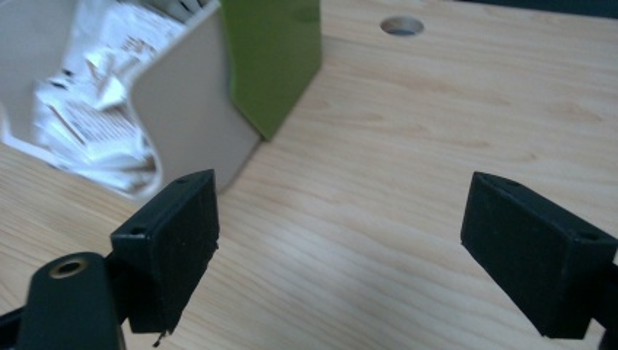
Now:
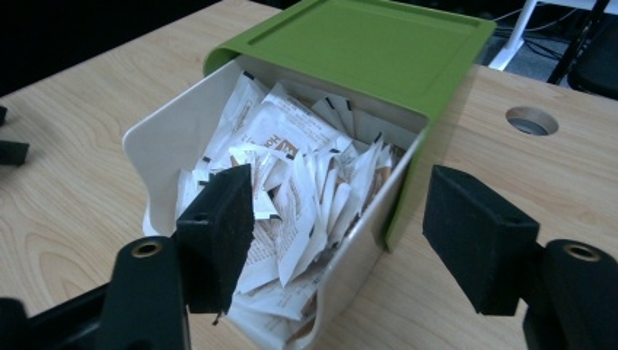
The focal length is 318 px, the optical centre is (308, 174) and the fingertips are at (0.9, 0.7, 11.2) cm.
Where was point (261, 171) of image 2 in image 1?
[117, 68]
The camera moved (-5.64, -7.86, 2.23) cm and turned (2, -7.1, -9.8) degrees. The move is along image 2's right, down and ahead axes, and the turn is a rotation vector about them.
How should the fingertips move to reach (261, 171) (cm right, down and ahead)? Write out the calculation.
In image 1: (117, 68)
Lens distortion: small
Without the rotation = (117, 68) rotated by (-2, 7.1, 9.8) degrees = (187, 61)
Disparity in y = 61 - 171 = -110 px
Pixels from centre = 61 - 174 = -113 px
Depth = (focal length * move down - pixels from centre * move ahead) / disparity = (318 * (-7.86) - (-113) * 2.23) / (-110) = (-2499.48 - (-251.99)) / (-110) = -2247.49 / (-110) = 20.4 cm
Right of the camera = (x - centre x) * depth / focal length = (261 - 308) * 20.4 / 318 = -3.0 cm
Down from the camera = (y - centre y) * depth / focal length = (171 - 174) * 20.4 / 318 = -0.2 cm
From the fingertips = (right, down, depth) - fingertips = (-3.0, -0.2, 20.4) - (0.9, 0.7, 11.2) = (-3.9, -0.9, 9.2) cm
Between the fingers? no
